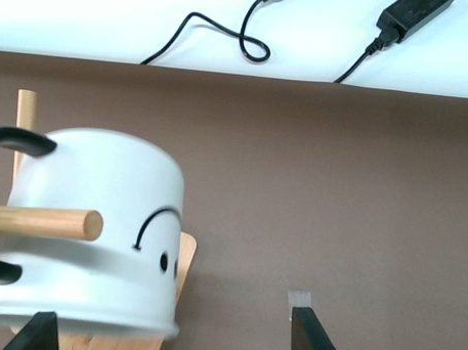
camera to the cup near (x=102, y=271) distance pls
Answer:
0.158 m.
